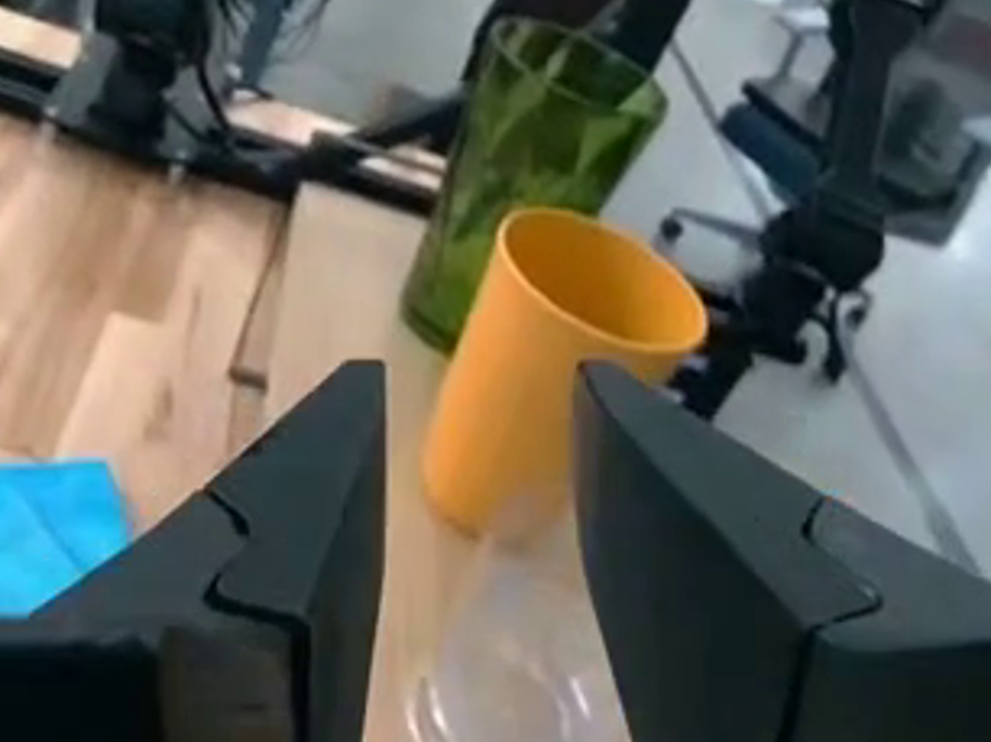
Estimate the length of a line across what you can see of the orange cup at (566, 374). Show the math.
Actual span ≈ 12.2 cm
Opposite edges: (515, 512), (620, 233)
Span in pixels = √((620 − 515)² + (512 − 233)²) = 298 px
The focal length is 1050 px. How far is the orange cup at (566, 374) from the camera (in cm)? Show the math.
Distance = focal length × actual span ÷ span in pixels = 1050 × 12.2 ÷ 298 = 43.0 cm
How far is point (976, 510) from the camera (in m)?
2.543
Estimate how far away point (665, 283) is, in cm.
42.7
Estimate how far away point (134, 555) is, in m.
0.065
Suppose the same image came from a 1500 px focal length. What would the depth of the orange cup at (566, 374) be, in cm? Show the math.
Distance = focal length × actual span ÷ span in pixels = 1500 × 12.2 ÷ 298 = 61.4 cm
